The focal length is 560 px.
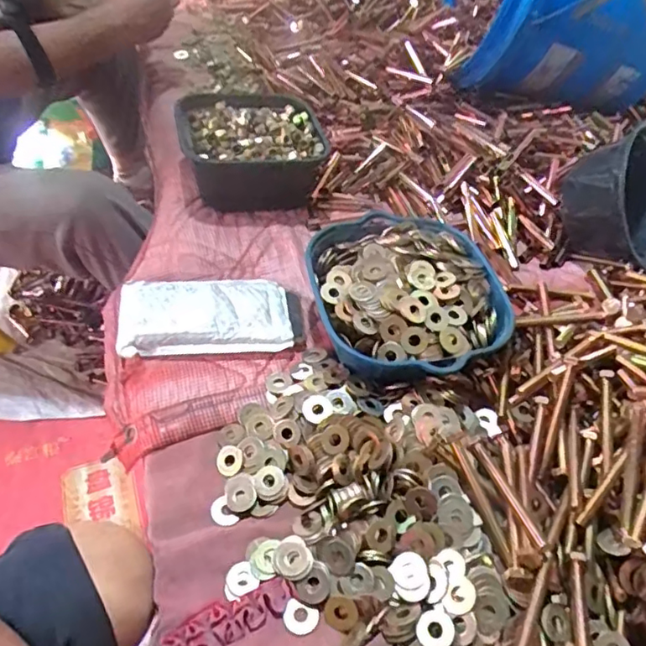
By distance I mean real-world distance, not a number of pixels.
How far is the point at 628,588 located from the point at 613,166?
42.6 centimetres

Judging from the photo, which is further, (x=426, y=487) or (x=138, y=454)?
(x=138, y=454)

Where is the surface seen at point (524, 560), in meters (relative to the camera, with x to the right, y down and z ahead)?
(0.138, 0.163, 0.386)

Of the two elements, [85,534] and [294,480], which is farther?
[294,480]

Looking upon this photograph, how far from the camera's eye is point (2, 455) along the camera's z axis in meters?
0.93

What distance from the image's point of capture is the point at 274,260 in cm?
63.8

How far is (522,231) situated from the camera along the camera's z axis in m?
0.72

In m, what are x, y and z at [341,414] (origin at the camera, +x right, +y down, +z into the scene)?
(0.015, 0.078, 0.479)

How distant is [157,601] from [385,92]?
730 millimetres

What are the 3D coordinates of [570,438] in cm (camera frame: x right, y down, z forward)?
(20.6, 9.6, 47.0)

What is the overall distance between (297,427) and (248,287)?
17.3 centimetres

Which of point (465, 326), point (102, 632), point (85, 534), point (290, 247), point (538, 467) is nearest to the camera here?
point (102, 632)

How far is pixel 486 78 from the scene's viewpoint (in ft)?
2.61

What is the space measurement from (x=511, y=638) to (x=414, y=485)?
0.12 meters

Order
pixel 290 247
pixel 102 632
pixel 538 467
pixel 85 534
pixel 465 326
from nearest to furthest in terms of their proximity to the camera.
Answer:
pixel 102 632
pixel 85 534
pixel 538 467
pixel 465 326
pixel 290 247

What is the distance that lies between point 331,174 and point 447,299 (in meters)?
0.27

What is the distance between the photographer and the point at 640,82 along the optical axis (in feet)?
2.59

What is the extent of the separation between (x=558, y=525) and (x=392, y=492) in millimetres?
126

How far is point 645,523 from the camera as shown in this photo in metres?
0.39

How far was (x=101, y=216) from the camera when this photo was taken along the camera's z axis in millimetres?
726

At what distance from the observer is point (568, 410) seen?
18.93 inches

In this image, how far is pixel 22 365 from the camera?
1048mm
